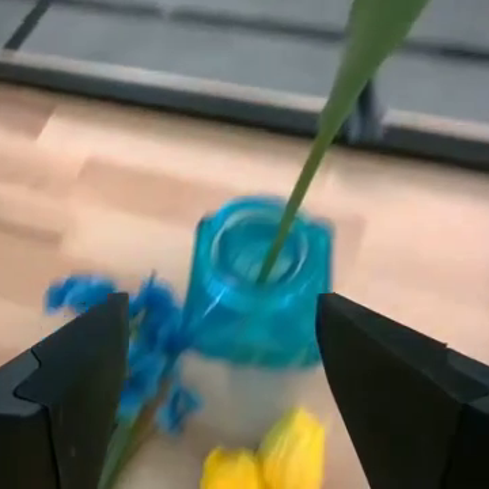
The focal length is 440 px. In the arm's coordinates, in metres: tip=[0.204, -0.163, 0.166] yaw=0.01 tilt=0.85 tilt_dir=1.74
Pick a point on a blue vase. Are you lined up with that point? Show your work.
Blue vase: at (250, 319)
Where the gripper would land if it went straight down: (263, 402)
Error right in the image ≈ 0.001 m
Error up in the image ≈ 0.019 m
Image right, in the arm's axes = (cos(yaw), sin(yaw)) = (cos(0.01), sin(0.01)) = (1.000, 0.010)
Image up, in the arm's axes = (-sin(yaw), cos(yaw)) = (-0.010, 1.000)
Move = error right * image right + error up * image up = 0.001 * (1.000, 0.010) + 0.019 * (-0.010, 1.000) = (0.001, 0.019) m
Goal = tip + move = (0.204, -0.163) + (0.001, 0.019) = (0.205, -0.144) m
Distance to move = sqrt(0.001^2 + 0.019^2) = 0.019 m
Lined up (within 0.02 m)? 0.019 < 0.02, so yes
